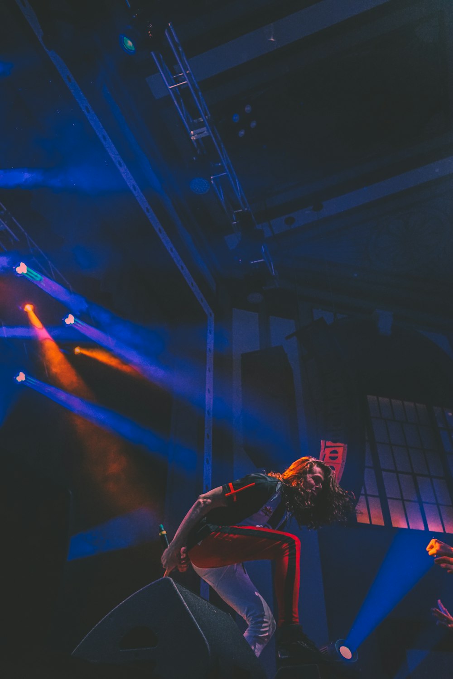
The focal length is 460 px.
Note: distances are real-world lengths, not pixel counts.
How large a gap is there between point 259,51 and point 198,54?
69 cm

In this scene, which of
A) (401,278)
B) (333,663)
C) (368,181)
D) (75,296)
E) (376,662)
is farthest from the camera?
(401,278)

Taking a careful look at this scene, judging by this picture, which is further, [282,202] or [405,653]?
[282,202]

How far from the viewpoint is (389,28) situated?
5.14 metres

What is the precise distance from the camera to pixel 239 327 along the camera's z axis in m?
7.11

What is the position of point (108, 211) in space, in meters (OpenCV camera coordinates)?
(-1.30, -1.41, 5.12)

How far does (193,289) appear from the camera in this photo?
6164 mm

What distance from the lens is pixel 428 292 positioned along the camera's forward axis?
8336mm

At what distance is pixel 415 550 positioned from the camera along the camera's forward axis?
584 centimetres

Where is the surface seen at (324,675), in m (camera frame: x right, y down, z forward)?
(0.38, 1.30, 1.80)

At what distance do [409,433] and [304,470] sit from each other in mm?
5337

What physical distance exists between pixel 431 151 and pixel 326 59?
84.8 inches

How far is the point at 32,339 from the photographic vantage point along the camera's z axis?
19.4ft

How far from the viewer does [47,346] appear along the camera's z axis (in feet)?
19.8

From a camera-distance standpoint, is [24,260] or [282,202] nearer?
[24,260]

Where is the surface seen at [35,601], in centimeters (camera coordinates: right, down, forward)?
(-70, 96, 169)

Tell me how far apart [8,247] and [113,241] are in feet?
4.03

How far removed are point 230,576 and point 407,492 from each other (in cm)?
503

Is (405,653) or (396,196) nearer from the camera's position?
(405,653)

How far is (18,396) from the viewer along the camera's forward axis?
5500 millimetres

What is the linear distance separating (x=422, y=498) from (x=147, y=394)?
4.26 m

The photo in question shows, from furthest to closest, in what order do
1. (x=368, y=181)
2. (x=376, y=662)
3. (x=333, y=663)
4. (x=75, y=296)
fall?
1. (x=368, y=181)
2. (x=75, y=296)
3. (x=376, y=662)
4. (x=333, y=663)

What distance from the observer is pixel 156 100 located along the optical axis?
5.46 metres
